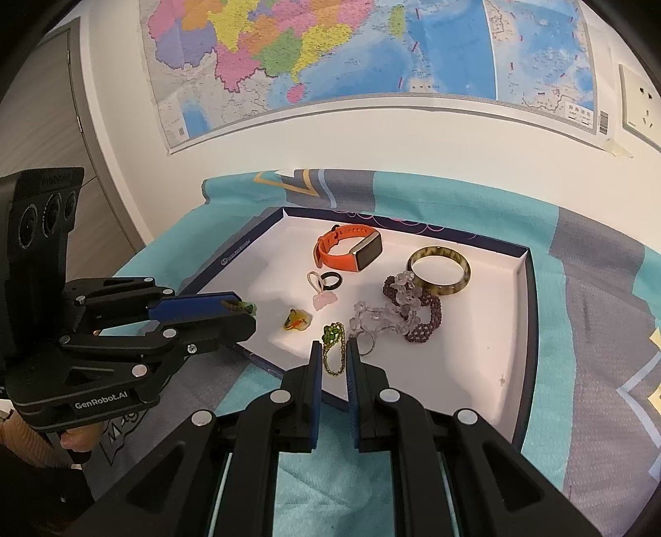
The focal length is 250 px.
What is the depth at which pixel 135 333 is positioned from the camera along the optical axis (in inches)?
9.39

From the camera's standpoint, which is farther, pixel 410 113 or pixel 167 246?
pixel 167 246

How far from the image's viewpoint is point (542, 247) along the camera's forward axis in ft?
0.769

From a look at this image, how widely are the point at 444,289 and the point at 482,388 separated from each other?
9.0 centimetres

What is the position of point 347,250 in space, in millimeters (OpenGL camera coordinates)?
(17, 38, -272)

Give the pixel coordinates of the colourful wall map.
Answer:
(331, 54)

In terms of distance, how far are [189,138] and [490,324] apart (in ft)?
2.278

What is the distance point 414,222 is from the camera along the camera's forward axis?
240mm

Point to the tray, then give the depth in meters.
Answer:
[521,314], 0.165 meters

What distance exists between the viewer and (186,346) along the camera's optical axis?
4.16 inches

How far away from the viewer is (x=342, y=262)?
23.9cm

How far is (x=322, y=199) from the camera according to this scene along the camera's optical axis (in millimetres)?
392

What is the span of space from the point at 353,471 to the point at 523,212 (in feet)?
1.031

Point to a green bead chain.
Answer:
(333, 351)

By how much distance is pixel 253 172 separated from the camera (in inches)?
17.54

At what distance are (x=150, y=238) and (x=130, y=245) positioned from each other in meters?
0.130

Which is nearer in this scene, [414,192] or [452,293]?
[452,293]

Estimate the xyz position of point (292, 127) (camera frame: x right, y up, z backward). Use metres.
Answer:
(-0.064, 0.254, -0.346)

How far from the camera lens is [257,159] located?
0.426 meters

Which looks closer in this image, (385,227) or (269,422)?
(269,422)
